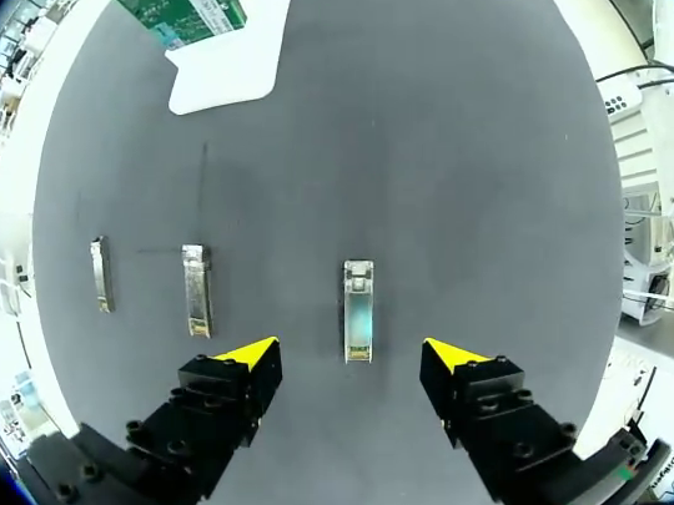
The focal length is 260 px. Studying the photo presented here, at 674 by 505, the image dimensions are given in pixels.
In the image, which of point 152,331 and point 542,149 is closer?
point 542,149

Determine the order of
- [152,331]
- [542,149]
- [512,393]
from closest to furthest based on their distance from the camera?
[512,393] < [542,149] < [152,331]

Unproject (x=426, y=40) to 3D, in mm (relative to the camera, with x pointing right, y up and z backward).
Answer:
(59, 147, -130)

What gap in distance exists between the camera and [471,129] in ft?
0.43

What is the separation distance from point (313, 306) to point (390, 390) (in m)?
0.07

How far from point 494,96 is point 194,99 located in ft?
0.67

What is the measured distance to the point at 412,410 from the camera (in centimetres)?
14.1

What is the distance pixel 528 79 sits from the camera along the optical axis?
0.12m

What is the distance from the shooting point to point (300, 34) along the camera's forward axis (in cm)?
13.6

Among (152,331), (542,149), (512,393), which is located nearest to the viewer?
(512,393)

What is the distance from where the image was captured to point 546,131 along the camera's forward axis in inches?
4.96

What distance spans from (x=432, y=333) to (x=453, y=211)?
0.232 ft

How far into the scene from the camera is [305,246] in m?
0.14

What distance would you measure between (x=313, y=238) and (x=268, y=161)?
5.2cm

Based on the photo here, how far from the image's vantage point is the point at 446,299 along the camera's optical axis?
0.449 feet

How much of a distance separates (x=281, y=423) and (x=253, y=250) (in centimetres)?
11.6

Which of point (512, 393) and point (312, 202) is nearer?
point (512, 393)

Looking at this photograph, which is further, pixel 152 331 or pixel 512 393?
pixel 152 331

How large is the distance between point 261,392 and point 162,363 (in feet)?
0.42

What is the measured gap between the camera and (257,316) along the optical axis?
0.477 feet

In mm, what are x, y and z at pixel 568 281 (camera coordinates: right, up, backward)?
(160, -22, -129)

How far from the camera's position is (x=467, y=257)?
0.14 m

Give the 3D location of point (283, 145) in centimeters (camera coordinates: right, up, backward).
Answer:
(-3.1, 6.1, -14.1)
